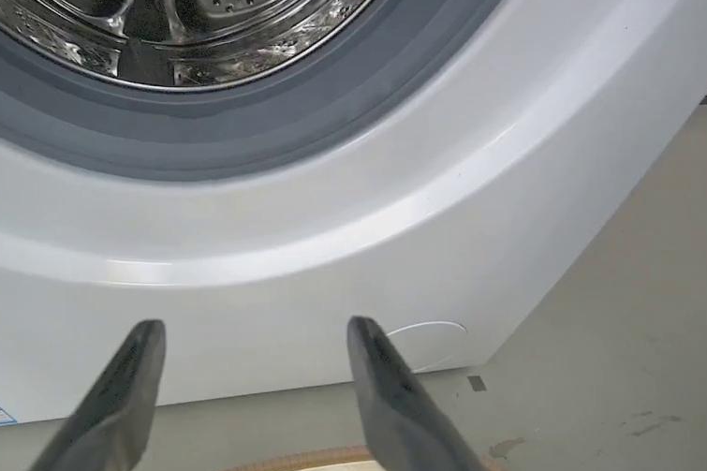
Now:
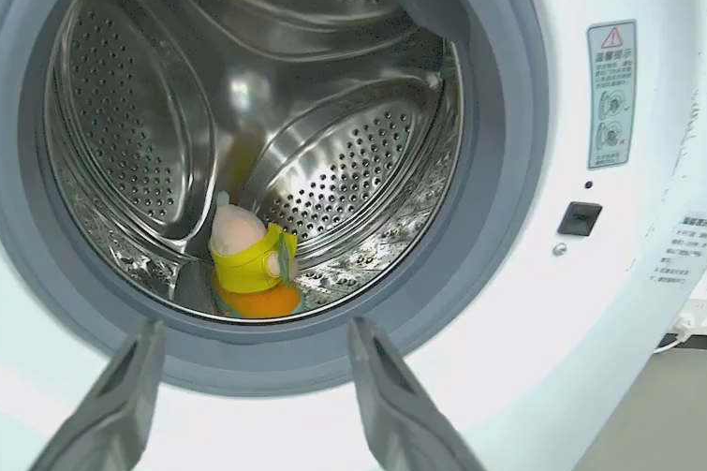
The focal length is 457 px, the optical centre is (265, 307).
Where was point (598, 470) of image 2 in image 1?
[605, 240]
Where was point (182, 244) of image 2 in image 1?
[116, 24]
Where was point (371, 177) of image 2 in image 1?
out of view
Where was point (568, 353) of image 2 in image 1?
[629, 63]
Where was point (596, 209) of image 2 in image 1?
out of view
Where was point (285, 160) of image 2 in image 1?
out of view
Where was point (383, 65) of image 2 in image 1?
out of view
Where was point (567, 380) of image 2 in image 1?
[621, 106]
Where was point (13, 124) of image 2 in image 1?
out of view
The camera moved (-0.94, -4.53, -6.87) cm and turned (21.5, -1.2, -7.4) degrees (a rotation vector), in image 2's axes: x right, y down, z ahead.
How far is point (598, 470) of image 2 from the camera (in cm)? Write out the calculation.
In image 1: (605, 240)
Lens distortion: too large to triangulate
Depth by eye: about 72.7 cm
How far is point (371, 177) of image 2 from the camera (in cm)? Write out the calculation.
In image 1: out of view, so can't triangulate
Depth by eye: about 63.8 cm
